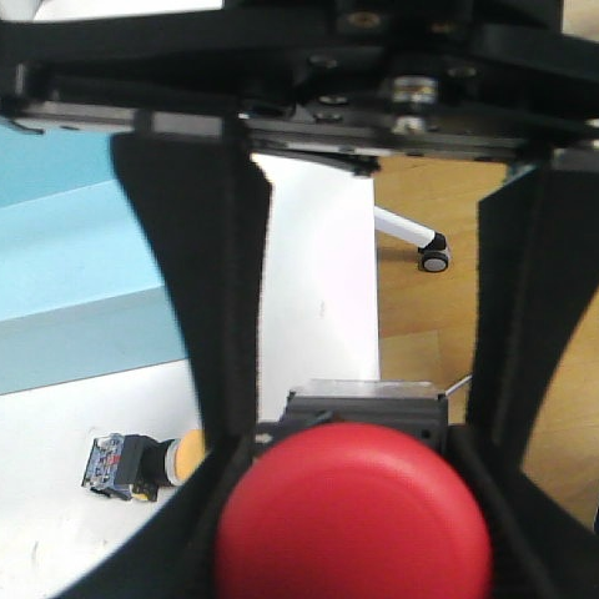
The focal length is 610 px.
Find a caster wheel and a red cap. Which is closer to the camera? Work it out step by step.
Caster wheel: pixel (434, 261), depth ≈ 143.8 cm
Red cap: pixel (353, 525), depth ≈ 7.8 cm
Comparison: 7.8 < 143.8
Closer to the camera: red cap
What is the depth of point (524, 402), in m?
0.121
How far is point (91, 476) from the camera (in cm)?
39.6
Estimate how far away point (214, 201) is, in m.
0.111
